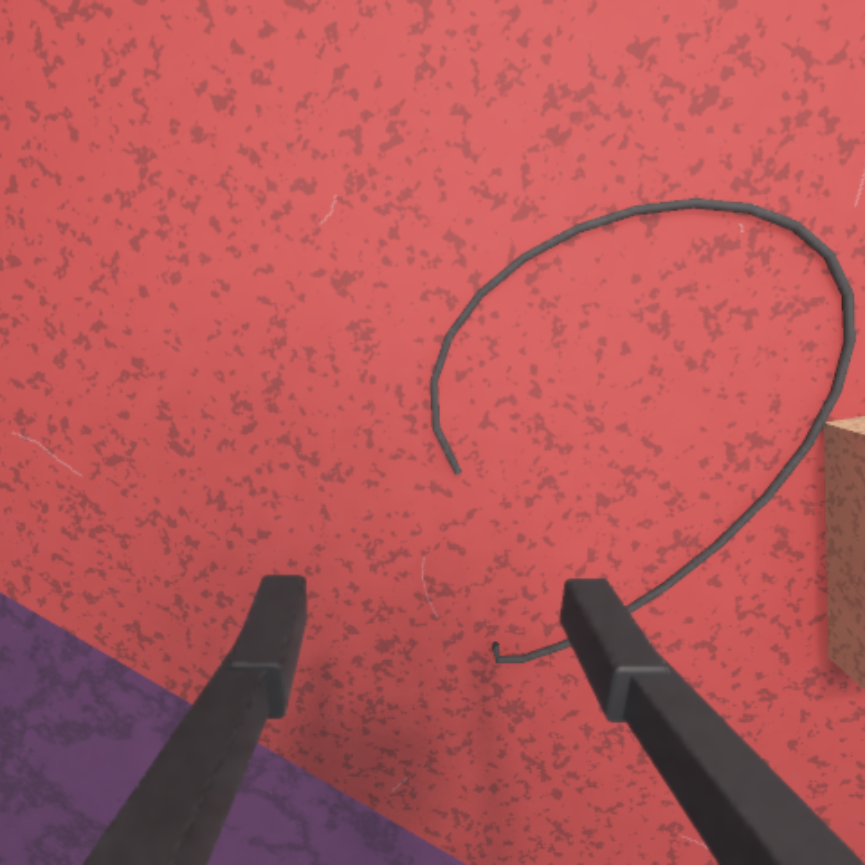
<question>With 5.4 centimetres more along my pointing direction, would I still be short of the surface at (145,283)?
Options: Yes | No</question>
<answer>Yes</answer>
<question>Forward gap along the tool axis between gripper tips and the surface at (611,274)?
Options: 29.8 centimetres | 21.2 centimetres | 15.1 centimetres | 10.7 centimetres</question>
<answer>10.7 centimetres</answer>
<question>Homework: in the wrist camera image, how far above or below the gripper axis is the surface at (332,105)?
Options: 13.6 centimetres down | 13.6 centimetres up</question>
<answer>13.6 centimetres up</answer>
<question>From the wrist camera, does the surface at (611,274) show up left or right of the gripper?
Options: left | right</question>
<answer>right</answer>
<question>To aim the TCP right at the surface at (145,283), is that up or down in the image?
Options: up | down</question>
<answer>up</answer>
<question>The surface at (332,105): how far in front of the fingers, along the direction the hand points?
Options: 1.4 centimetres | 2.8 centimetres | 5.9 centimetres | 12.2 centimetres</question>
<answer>12.2 centimetres</answer>
